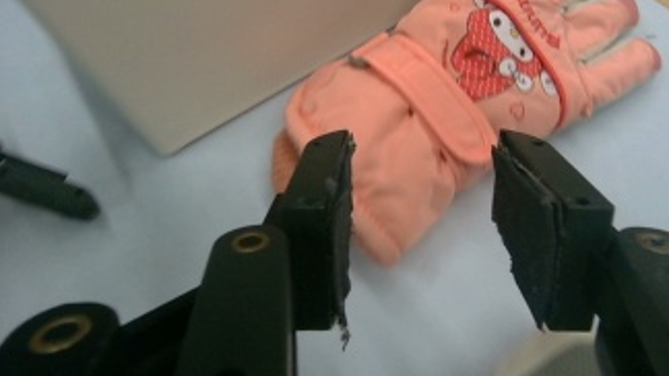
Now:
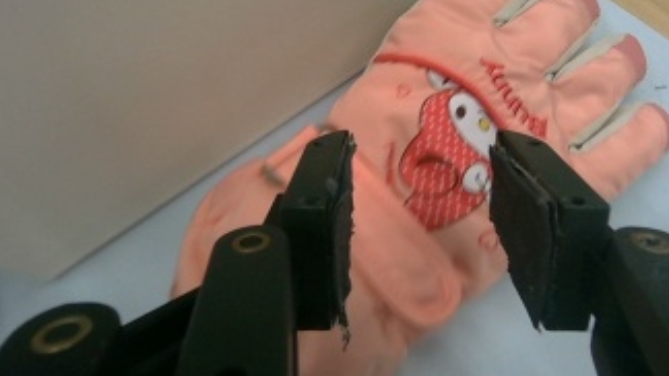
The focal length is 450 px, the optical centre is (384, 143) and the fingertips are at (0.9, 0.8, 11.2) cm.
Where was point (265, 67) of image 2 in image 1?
out of view
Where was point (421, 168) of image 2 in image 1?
[467, 60]
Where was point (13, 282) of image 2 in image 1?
[139, 154]
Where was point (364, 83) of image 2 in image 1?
[424, 4]
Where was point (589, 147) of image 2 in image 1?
[592, 63]
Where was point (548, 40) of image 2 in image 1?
out of view
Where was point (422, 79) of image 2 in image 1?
[468, 0]
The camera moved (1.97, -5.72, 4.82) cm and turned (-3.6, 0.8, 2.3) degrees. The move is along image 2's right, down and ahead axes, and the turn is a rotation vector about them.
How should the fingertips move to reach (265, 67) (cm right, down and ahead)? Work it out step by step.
Same point in image 1: out of view, so can't triangulate
Estimated depth ~ 16.9 cm
Right of the camera = (x - centre x) * depth / focal length = (265 - 384) * 16.9 / 450 = -4.5 cm
Down from the camera = (y - centre y) * depth / focal length = (67 - 143) * 16.9 / 450 = -2.9 cm
Offset = (right, down, depth) - fingertips = (-4.5, -2.9, 16.9) - (0.9, 0.8, 11.2) = (-5.4, -3.7, 5.7) cm
Between the fingers? no
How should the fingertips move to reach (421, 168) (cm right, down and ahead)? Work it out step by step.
Same point in image 1: (467, 60)
Lens distortion: small
Without the rotation = (467, 60) rotated by (3.6, -0.8, -2.3) degrees = (458, 27)
Shift in y = 27 - 168 = -141 px
Pixels from centre = 27 - 143 = -116 px
Depth = (focal length * move down - pixels from centre * move ahead) / shift = (450 * (-5.72) - (-116) * 4.82) / (-141) = (-2574 - (-559.12)) / (-141) = -2014.88 / (-141) = 14.3 cm
Right of the camera = (x - centre x) * depth / focal length = (421 - 384) * 14.3 / 450 = 1.2 cm
Down from the camera = (y - centre y) * depth / focal length = (168 - 143) * 14.3 / 450 = 0.8 cm
Offset = (right, down, depth) - fingertips = (1.2, 0.8, 14.3) - (0.9, 0.8, 11.2) = (0.3, 0.0, 3.1) cm
Between the fingers? no
